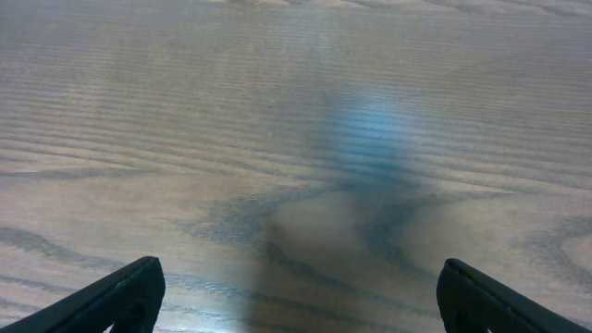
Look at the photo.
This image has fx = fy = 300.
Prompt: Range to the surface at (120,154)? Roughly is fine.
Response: 222 mm.

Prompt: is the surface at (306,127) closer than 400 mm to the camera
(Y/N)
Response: Y.

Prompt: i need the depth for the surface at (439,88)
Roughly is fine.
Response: 242 mm.

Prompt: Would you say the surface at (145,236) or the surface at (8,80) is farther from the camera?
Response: The surface at (8,80).

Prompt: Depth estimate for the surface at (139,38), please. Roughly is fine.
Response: 269 mm.

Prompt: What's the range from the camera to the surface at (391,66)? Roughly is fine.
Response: 252 mm.

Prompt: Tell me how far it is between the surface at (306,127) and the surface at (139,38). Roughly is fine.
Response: 177 mm.

